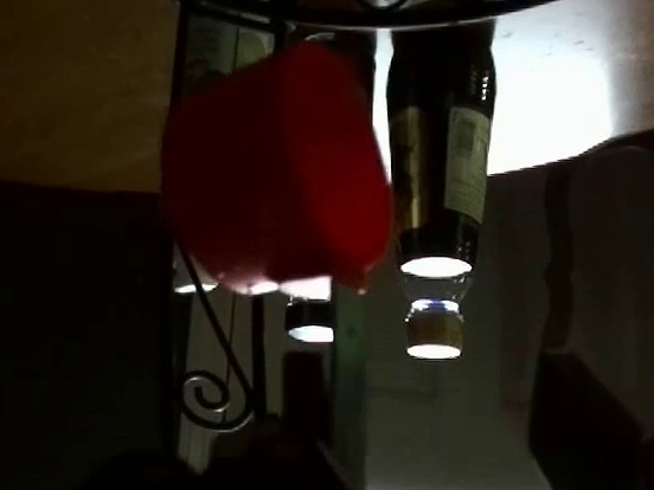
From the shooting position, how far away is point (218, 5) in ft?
1.224

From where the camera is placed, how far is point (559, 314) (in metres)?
1.258

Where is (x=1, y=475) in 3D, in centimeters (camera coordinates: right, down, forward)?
(-43.8, 31.0, 112.5)

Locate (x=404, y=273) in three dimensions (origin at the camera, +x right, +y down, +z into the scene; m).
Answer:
(0.049, 0.019, 0.560)

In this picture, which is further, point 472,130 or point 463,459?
point 463,459

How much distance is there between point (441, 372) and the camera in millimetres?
1275

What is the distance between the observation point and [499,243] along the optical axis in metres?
1.299

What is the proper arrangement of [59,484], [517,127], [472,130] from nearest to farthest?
[472,130] → [517,127] → [59,484]

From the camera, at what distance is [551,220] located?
1.282m

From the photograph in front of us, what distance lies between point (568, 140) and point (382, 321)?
0.607 metres

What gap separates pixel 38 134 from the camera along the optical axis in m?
0.743

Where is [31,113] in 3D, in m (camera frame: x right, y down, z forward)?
(-0.244, -0.109, 0.714)

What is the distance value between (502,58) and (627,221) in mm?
674

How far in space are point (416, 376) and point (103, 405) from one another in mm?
452

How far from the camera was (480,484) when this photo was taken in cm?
123.2

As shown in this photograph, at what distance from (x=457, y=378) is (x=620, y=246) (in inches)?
11.28

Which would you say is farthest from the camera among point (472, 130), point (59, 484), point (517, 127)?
point (59, 484)

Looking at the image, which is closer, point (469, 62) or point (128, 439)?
point (469, 62)

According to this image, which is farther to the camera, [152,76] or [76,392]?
[76,392]

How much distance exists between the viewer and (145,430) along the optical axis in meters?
1.185

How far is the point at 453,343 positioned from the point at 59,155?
0.430m

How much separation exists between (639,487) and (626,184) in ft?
3.764

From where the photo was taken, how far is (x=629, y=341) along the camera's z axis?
120.1cm
